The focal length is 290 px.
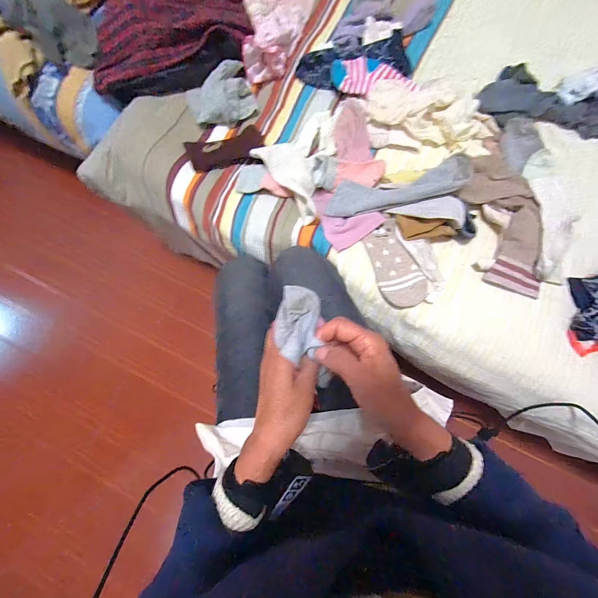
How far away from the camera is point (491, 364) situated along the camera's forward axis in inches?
18.17

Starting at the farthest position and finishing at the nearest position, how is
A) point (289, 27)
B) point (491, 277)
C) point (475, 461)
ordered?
point (289, 27), point (491, 277), point (475, 461)

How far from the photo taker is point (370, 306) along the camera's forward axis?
48.1 cm

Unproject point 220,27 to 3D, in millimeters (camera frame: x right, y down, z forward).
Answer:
(-130, -453, 487)

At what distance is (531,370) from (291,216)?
446mm

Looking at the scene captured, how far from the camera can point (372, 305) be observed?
1.570 ft

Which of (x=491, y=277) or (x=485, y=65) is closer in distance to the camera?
(x=491, y=277)

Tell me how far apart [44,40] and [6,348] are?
0.807 metres

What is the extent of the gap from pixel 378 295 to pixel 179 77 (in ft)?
1.657

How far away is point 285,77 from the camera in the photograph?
54.6 centimetres

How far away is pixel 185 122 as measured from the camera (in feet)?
1.729

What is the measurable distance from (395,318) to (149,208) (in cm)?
48.8

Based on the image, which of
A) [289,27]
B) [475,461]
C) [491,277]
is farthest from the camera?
[289,27]

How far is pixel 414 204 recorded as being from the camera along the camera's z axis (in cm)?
45.5

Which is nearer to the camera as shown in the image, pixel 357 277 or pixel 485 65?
pixel 357 277

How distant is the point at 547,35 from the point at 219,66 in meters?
0.585

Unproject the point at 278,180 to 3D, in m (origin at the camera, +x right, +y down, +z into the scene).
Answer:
(-0.034, -0.193, 0.476)

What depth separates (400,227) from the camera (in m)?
0.469

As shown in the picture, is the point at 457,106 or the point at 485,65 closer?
the point at 457,106

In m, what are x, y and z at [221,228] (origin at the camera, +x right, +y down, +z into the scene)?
(-0.133, -0.121, 0.500)

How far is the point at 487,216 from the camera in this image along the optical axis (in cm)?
47.9

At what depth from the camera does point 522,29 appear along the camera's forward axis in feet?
1.730

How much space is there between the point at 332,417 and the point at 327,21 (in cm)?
69.7
